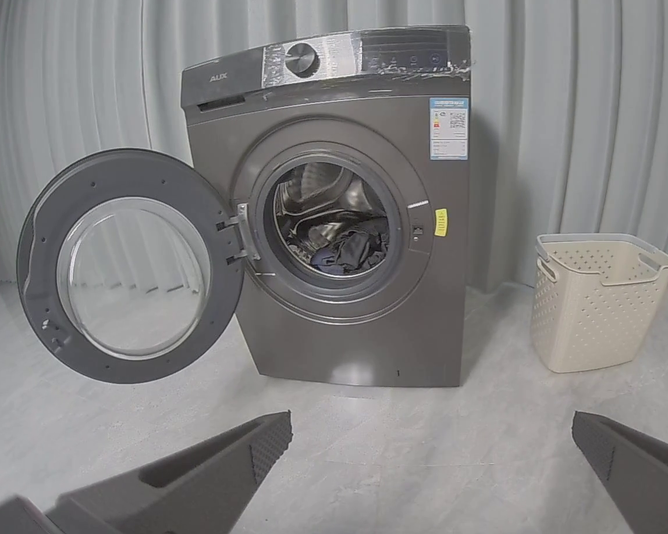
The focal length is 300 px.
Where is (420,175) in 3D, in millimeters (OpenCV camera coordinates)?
(153, -170, 529)

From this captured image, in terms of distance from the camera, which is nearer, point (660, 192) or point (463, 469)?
point (463, 469)

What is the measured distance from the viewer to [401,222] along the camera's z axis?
1.922ft

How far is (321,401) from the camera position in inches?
32.35

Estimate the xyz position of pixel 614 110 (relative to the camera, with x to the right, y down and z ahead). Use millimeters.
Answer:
(956, -583, 687)

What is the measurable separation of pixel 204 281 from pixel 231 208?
6.48 inches

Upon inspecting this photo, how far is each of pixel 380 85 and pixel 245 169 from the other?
331 millimetres

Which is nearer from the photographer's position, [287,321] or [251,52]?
[251,52]

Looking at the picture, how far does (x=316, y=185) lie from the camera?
0.910 meters

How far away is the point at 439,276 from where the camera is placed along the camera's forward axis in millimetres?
605

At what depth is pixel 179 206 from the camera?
1.918 feet

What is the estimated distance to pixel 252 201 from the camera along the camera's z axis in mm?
672

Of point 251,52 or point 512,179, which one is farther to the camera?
point 512,179

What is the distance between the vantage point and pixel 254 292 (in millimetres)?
775

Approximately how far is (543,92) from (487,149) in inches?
11.86

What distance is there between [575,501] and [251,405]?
2.778ft

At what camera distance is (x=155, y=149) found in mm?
1231

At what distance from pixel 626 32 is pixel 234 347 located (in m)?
1.844

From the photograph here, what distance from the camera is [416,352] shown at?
713mm

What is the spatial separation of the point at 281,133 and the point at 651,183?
1.365 metres

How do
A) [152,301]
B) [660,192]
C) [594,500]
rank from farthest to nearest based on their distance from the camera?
[152,301]
[660,192]
[594,500]

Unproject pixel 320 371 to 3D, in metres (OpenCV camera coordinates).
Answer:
(-0.045, 0.289, 0.839)

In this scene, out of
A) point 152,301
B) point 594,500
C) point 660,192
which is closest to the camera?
point 594,500
